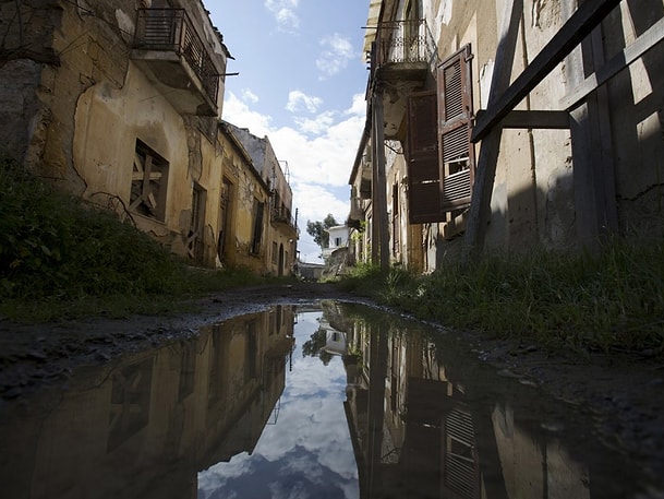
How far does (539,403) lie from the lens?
3.54 ft

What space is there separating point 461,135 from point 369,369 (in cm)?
493

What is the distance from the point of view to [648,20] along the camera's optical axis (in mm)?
2618

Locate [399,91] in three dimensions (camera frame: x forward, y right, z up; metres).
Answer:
(7.74, 1.42, 3.32)

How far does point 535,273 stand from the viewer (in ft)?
8.15

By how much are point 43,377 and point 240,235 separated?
474 inches

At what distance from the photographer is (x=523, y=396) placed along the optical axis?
1141 millimetres

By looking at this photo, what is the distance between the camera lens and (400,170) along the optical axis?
10.4 metres

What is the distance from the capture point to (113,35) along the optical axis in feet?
18.2

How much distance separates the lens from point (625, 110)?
9.24 ft

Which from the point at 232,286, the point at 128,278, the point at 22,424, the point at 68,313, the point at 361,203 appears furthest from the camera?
the point at 361,203

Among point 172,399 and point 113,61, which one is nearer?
point 172,399

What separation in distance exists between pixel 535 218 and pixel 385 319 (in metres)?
2.07

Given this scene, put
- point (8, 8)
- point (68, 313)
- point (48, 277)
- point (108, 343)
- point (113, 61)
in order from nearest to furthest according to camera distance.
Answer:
point (108, 343) → point (68, 313) → point (48, 277) → point (8, 8) → point (113, 61)

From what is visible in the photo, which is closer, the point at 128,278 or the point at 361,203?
the point at 128,278

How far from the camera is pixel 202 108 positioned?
767 centimetres

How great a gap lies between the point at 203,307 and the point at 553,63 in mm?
3347

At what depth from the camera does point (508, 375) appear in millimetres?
1384

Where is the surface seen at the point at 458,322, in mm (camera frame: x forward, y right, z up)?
(2415, 828, -479)

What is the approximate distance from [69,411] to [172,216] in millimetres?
7009

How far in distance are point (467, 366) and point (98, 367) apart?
4.70ft

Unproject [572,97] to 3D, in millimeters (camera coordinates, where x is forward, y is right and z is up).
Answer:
(2994, 1949, 1226)
